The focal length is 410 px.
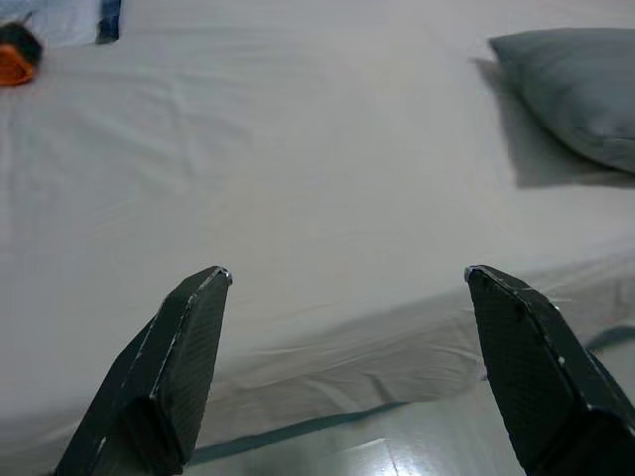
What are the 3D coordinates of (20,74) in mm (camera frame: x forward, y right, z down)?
(624, -456, -250)

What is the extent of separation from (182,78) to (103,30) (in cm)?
23.3

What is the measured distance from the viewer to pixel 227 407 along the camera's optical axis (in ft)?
1.339

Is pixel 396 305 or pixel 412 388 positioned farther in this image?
pixel 412 388

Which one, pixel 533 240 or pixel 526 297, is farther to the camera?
pixel 533 240

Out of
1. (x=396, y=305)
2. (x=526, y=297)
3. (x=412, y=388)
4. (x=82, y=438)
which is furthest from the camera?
(x=412, y=388)

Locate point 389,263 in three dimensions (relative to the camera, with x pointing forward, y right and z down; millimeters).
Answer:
(415, 73, 27)

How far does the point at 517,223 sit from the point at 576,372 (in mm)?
417

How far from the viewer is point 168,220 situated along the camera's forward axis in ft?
1.507

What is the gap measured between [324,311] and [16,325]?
0.298 meters

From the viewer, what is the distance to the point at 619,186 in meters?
0.486

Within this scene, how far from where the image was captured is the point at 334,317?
15.16 inches

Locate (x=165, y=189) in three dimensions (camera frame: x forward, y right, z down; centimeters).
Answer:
(48.6, -18.3, -5.7)

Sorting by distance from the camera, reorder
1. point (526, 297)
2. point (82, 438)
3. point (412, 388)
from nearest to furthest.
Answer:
point (82, 438), point (526, 297), point (412, 388)

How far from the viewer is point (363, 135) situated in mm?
532

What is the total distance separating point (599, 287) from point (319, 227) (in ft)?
1.039

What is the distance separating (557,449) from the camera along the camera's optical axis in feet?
0.231

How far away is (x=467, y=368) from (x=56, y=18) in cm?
89.4

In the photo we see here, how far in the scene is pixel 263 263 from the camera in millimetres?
420

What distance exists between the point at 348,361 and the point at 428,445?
0.420 meters

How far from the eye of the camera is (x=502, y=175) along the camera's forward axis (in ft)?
1.600

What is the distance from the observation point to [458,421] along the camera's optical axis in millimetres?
726

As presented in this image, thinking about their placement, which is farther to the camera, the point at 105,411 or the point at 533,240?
the point at 533,240
